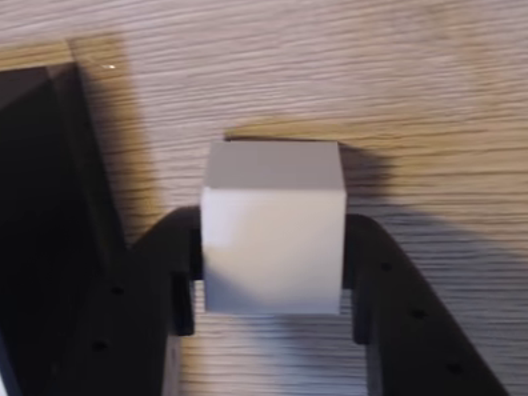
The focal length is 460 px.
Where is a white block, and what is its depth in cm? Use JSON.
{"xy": [275, 226], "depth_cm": 11.5}
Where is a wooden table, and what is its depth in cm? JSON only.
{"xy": [448, 14], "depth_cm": 12.5}
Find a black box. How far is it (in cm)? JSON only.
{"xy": [8, 134], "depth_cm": 12.4}
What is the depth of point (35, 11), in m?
0.147
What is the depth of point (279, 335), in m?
0.161
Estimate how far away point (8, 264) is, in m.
0.121
